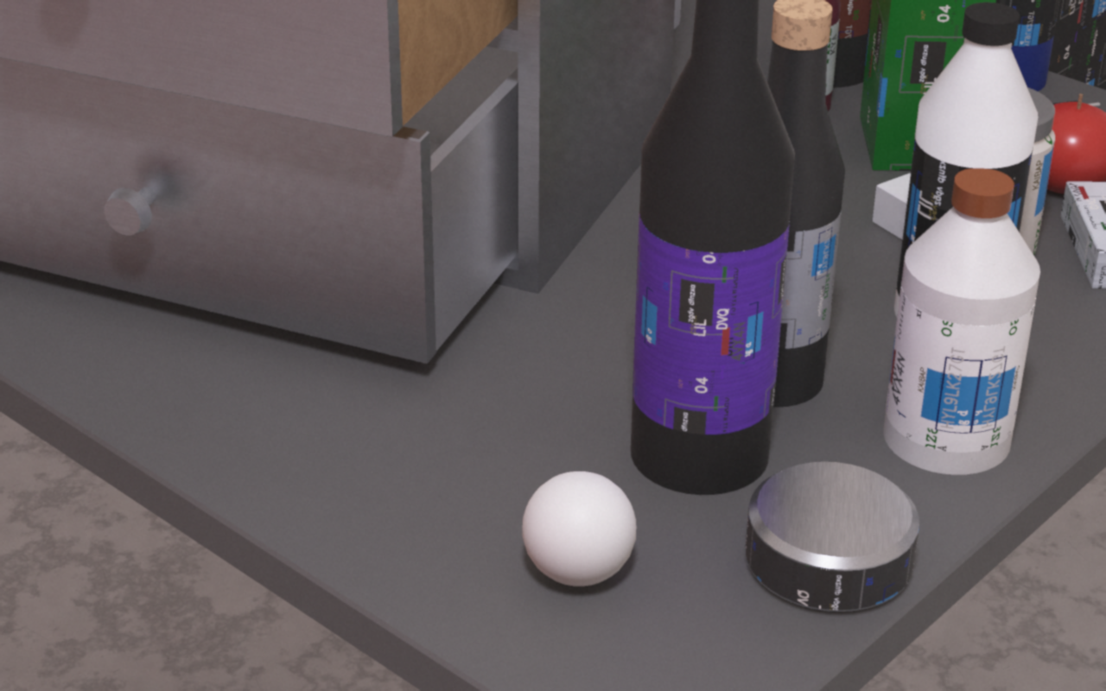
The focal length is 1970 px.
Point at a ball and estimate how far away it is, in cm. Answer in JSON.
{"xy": [579, 529], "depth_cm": 94.9}
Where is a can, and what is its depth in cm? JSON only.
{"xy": [831, 536], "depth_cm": 96.3}
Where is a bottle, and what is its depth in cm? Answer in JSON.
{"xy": [962, 332], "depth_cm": 101.5}
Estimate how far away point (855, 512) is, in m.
0.979
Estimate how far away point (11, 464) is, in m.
2.325
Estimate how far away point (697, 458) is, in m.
1.034
